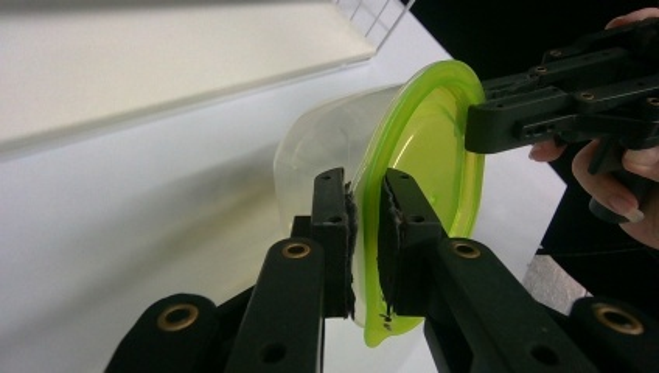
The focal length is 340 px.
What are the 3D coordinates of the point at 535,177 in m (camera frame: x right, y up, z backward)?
(0.257, 0.011, -0.419)

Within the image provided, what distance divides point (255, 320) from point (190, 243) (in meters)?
0.148

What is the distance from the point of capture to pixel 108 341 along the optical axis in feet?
0.482

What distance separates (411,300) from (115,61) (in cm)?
22.1

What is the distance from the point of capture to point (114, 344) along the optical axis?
0.484 feet

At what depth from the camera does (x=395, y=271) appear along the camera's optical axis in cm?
7.8

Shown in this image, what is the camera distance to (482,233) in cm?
31.2

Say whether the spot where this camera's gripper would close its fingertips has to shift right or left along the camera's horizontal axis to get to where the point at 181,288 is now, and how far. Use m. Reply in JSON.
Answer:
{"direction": "left", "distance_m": 0.085}

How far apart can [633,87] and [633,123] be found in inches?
0.73

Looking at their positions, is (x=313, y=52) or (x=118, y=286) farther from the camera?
(x=313, y=52)

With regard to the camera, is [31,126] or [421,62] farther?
[421,62]

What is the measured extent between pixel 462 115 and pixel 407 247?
4.24 inches

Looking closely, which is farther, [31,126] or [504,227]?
[504,227]

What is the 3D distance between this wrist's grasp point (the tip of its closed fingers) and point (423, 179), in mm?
54

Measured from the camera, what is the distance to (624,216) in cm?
20.1

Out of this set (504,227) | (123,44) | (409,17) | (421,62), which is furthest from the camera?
(409,17)

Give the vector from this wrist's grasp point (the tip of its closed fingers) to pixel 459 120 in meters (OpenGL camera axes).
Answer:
(0.054, 0.040, -0.051)

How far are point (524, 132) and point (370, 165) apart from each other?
0.289ft

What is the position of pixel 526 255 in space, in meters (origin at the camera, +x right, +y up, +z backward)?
(0.192, -0.067, -0.327)

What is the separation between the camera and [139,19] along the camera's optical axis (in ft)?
0.751

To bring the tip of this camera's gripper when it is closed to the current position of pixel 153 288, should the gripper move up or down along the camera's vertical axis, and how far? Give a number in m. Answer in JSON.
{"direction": "down", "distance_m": 0.043}

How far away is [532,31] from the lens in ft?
2.001

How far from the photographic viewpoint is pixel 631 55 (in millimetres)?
164

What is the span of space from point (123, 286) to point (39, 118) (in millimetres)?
94

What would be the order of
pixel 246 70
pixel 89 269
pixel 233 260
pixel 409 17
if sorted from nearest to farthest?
pixel 89 269
pixel 233 260
pixel 246 70
pixel 409 17

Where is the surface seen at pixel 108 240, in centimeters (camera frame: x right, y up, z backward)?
(-11.0, -2.7, -16.7)

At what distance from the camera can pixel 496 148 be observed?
154 millimetres
